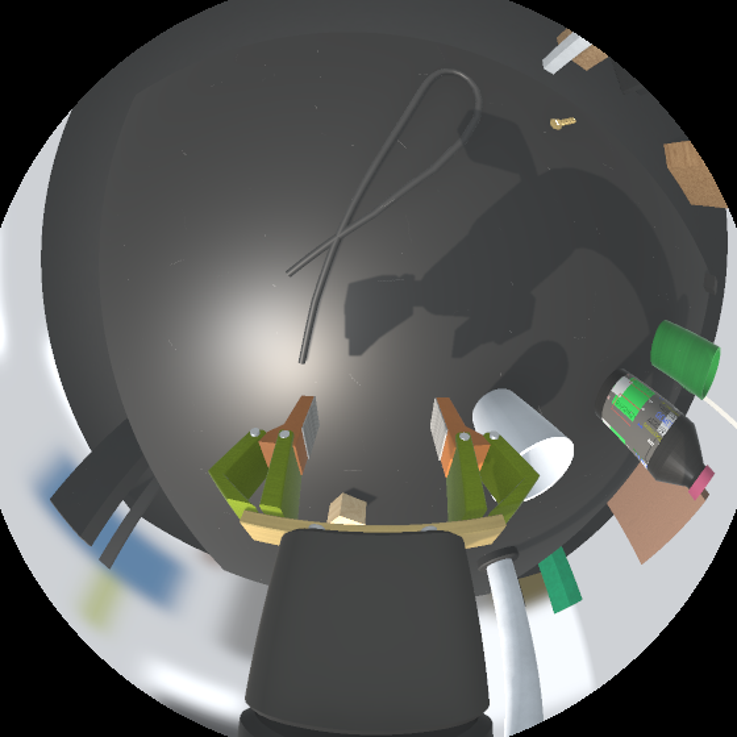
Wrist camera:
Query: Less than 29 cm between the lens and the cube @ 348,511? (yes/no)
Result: Yes.
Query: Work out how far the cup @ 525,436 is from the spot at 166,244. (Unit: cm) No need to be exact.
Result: The vector from the cup @ 525,436 to the spot at 166,244 has a length of 31 cm.
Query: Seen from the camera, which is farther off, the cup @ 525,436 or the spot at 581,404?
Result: Between the cup @ 525,436 and the spot at 581,404, the object deeper in the scene is the spot at 581,404.
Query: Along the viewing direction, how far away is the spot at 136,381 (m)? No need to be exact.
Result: In this image, the depth of the spot at 136,381 is roughly 0.20 m.
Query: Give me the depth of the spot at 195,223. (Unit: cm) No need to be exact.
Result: Measured from the camera, the spot at 195,223 is 14 cm away.
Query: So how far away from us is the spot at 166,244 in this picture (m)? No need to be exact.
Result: The spot at 166,244 lies at roughly 0.14 m from the camera.
